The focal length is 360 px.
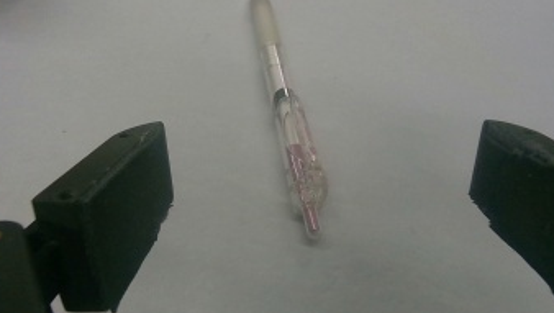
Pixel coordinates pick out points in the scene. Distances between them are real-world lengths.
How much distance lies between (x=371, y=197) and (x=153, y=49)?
0.130 m

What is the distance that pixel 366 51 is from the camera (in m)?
0.184

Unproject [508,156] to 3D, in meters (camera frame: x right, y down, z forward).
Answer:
(0.054, 0.000, 0.080)

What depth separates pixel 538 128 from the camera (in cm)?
16.1

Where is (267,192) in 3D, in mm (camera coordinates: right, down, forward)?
(-3, 14, 145)

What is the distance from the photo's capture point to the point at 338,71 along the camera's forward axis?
6.98 inches

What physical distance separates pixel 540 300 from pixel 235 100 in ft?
0.476

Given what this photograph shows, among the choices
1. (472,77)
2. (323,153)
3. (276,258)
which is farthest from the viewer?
(472,77)

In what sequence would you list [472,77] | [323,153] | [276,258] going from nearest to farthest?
[276,258], [323,153], [472,77]

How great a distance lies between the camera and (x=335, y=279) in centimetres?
12.9

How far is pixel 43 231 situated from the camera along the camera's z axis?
0.212ft

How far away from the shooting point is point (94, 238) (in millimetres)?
65

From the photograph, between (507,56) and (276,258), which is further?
(507,56)

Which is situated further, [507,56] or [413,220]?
[507,56]

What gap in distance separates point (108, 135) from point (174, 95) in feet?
0.109

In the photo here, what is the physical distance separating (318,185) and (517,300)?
3.24 inches

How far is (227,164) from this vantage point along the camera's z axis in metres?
0.151

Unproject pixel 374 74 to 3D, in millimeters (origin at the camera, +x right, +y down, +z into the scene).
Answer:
(49, -42, 176)

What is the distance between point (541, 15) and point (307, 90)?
0.156 m

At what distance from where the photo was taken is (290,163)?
5.94 inches

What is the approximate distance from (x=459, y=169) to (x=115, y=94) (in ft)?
0.524

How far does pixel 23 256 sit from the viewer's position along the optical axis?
0.194ft

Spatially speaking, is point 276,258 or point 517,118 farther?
point 517,118
